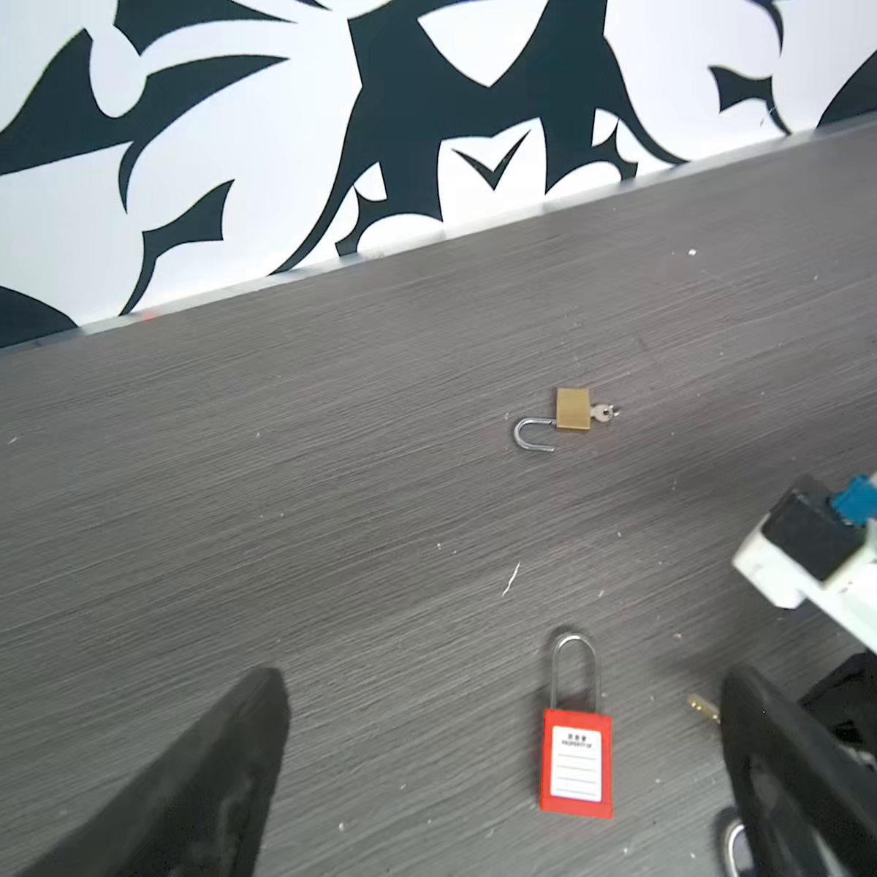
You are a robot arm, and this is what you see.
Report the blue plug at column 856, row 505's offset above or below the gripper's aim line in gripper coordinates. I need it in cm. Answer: It's 3.3cm down.
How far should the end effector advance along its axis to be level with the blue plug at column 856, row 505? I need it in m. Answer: Around 0.103m to go.
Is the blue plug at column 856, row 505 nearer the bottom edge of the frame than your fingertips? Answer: No.
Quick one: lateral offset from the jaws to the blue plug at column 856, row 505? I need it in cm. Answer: 15.0cm right, more or less.
